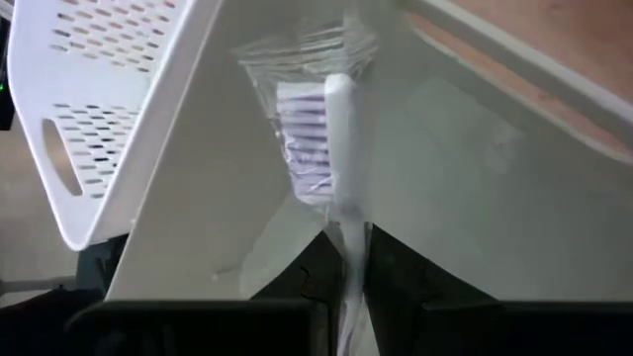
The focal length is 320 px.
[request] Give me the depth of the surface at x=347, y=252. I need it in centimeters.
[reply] 8.7
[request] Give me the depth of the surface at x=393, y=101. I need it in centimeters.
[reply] 15.2
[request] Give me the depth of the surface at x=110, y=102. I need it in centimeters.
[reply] 23.3
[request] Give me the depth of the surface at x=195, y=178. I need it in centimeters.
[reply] 13.2
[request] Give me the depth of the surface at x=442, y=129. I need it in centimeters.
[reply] 13.9
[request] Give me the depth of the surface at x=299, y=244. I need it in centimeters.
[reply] 18.5
